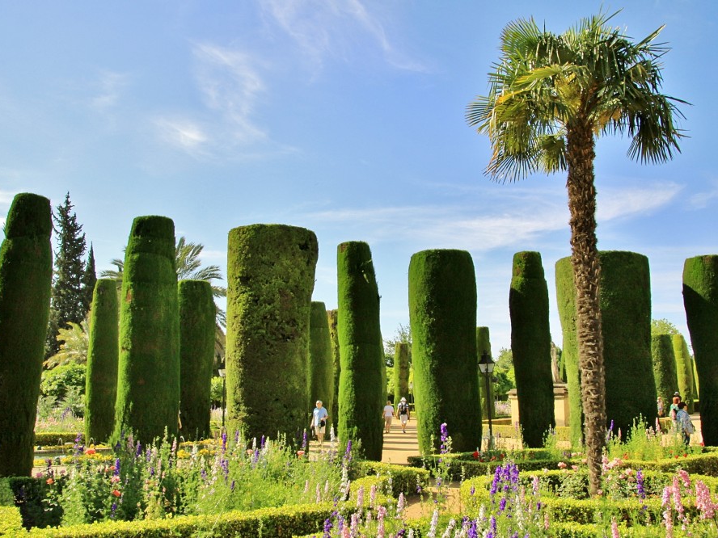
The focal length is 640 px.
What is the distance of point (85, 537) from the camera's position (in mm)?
5874

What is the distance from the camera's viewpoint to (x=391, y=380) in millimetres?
43687

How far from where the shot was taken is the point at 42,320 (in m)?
11.3

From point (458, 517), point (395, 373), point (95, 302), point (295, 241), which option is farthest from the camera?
point (395, 373)

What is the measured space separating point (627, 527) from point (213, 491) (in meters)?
4.14

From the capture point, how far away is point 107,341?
59.9 ft

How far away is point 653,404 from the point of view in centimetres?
1363

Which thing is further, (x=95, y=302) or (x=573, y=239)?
(x=95, y=302)

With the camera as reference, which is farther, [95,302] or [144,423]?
[95,302]

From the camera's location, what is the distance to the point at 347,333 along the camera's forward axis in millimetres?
14608

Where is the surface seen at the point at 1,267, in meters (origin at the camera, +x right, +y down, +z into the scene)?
(-6.24, -0.02, 11.21)

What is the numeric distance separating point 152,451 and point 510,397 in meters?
16.8

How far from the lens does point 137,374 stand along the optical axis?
14224 millimetres

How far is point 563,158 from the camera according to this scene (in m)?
13.1

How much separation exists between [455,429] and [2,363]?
28.2 ft

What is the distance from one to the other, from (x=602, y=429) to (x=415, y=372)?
18.3 ft

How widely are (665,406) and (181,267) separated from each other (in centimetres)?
2739

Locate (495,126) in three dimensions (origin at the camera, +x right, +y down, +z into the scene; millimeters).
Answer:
(2246, -2351, 10449)

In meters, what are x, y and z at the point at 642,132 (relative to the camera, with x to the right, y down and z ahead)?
(4.75, -2.29, 10.58)

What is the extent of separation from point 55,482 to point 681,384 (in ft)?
102

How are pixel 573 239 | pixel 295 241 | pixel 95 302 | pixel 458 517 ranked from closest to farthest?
pixel 458 517 < pixel 573 239 < pixel 295 241 < pixel 95 302

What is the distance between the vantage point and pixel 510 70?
10.4 metres

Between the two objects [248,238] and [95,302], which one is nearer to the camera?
[248,238]
